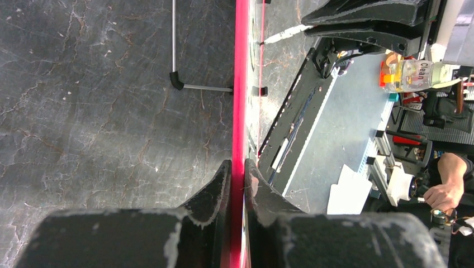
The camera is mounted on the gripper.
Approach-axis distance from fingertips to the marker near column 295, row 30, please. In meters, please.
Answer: 0.208 m from the fingertips.
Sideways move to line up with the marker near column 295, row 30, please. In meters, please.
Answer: Roughly 0.071 m to the right for the marker near column 295, row 30.
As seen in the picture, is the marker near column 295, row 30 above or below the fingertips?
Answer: The marker near column 295, row 30 appears above the fingertips in the picture.
